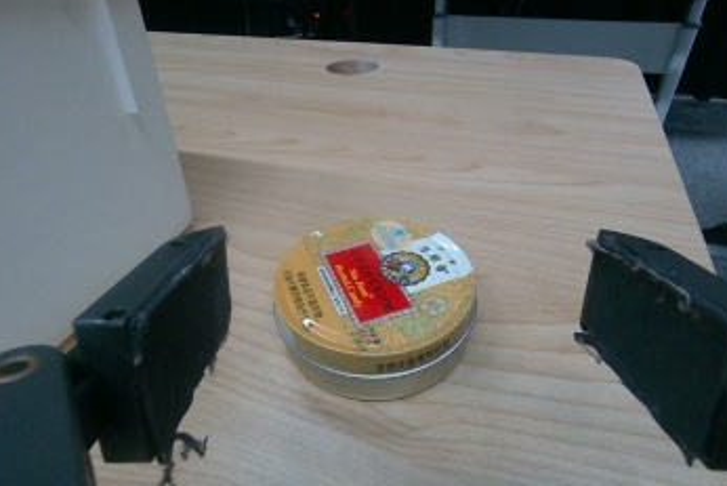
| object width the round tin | 6.5 centimeters |
